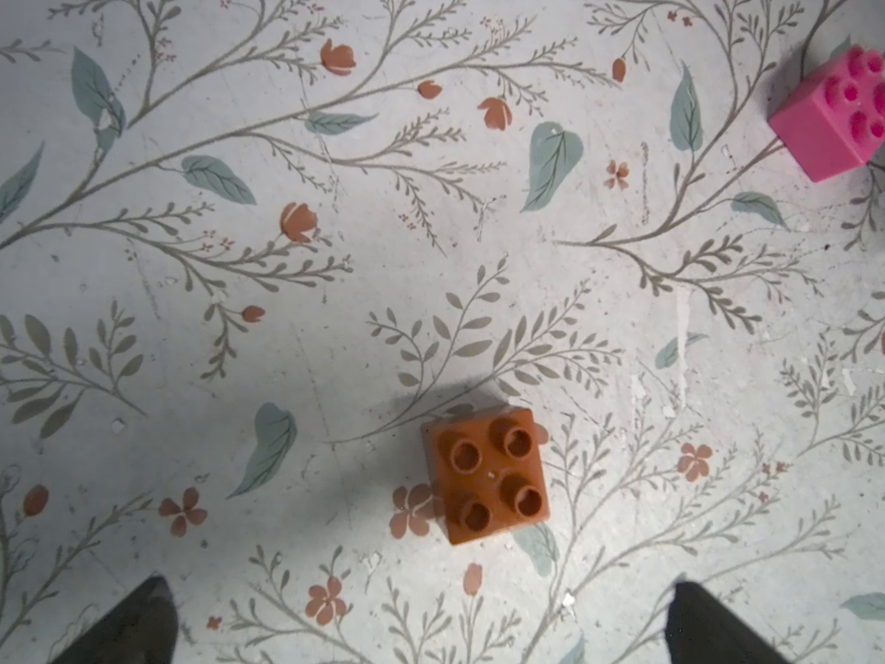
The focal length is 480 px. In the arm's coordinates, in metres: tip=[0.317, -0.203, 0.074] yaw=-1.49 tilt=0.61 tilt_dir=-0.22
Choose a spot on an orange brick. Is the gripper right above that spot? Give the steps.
Orange brick: pixel (487, 475)
Going straight down, the gripper lands at: (399, 526)
Error right in the picture ≈ 0.023 m
Error up in the picture ≈ 0.017 m
Picture right, in the arm's axes = (cos(yaw), sin(yaw)) = (cos(-1.49), sin(-1.49)) = (0.081, -0.997)
Picture up, in the arm's axes = (-sin(yaw), cos(yaw)) = (0.997, 0.081)
Move = error right × picture right + error up × picture up = 0.023 × (0.081, -0.997) + 0.017 × (0.997, 0.081) = (0.019, -0.022) m
New position = tip + move = (0.317, -0.203) + (0.019, -0.022) = (0.336, -0.225) m
Length of the move = √(0.019² + (-0.022)²) = 0.029 m
Lined up (within 0.02 m)? 0.029 ≥ 0.02, so no
